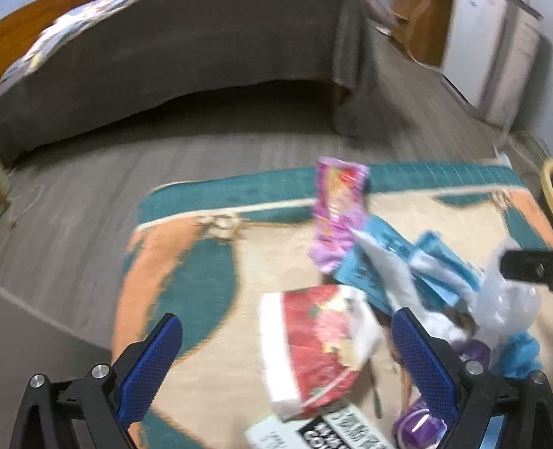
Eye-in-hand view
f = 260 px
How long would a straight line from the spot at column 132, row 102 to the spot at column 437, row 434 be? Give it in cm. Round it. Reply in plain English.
101 centimetres

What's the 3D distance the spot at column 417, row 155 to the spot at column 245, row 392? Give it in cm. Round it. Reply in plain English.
The distance is about 71 centimetres.

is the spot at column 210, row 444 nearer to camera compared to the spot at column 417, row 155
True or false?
true

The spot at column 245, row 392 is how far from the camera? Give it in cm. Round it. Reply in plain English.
I'd estimate 16 centimetres.

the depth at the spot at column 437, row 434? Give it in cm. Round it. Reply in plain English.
About 10 centimetres from the camera.

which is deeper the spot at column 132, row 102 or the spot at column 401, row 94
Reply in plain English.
The spot at column 401, row 94.

